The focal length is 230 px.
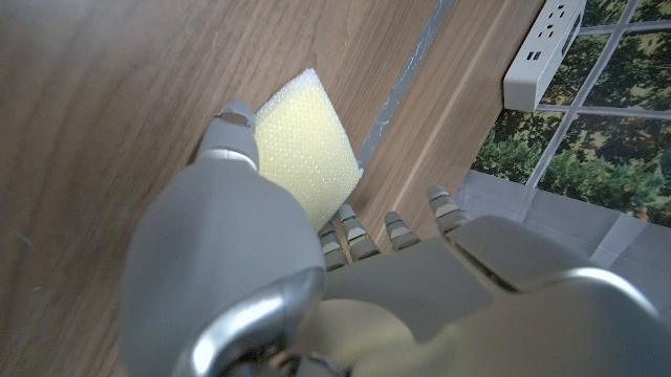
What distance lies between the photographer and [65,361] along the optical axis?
12.5cm

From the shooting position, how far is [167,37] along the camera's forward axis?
0.347 feet

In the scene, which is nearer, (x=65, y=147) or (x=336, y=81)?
(x=65, y=147)

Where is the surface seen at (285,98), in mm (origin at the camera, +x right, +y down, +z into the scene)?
(-25, -49, 131)

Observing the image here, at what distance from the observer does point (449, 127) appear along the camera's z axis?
1.020ft

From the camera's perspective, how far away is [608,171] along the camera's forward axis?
0.310 meters

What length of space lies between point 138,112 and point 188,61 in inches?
1.26

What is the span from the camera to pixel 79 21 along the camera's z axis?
0.089m

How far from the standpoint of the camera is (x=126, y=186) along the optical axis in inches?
4.55

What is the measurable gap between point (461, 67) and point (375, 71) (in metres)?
0.154

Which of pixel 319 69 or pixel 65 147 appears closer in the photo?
pixel 65 147

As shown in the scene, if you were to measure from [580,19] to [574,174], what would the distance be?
226mm

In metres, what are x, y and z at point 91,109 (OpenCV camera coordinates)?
(-0.101, -0.033, 0.099)

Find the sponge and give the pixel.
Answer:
[305,141]

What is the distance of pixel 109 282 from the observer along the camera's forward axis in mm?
125

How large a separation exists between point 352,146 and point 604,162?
0.366 metres

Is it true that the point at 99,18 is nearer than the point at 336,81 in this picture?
Yes

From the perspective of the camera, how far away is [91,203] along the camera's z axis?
0.109m
